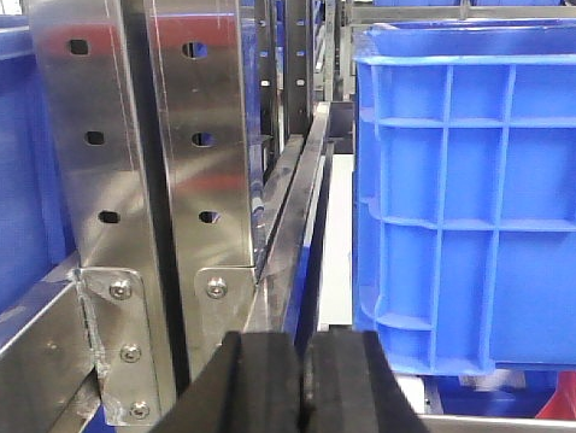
[request] whats closer to the camera the spot at pixel (71,27) or the spot at pixel (142,368)
[reply] It's the spot at pixel (71,27).
[request] whats closer to the camera the spot at pixel (263,239) or the spot at pixel (305,217)
[reply] It's the spot at pixel (263,239).
[request] whats closer to the camera the spot at pixel (458,142) or the spot at pixel (564,33)
[reply] It's the spot at pixel (458,142).
[request] Kindly provide the distance between the spot at pixel (564,33) and the spot at pixel (305,217).
[reply] My estimate is 375 mm.
[request] depth of the spot at pixel (221,53)
[reply] About 319 mm.
[request] what is distance between the spot at pixel (263,239) and the spot at pixel (142,368)
[reply] Just about 121 mm.
